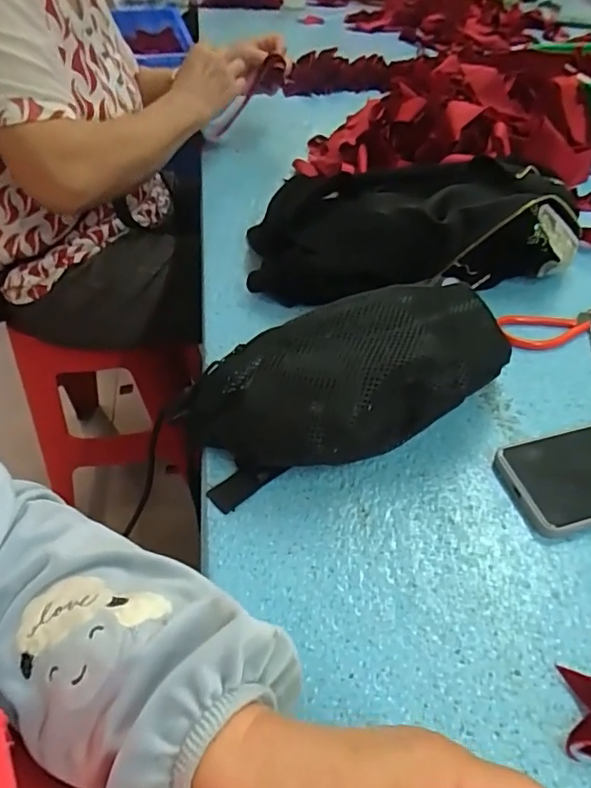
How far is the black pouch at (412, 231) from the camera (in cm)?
59.1
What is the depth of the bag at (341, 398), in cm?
43.0
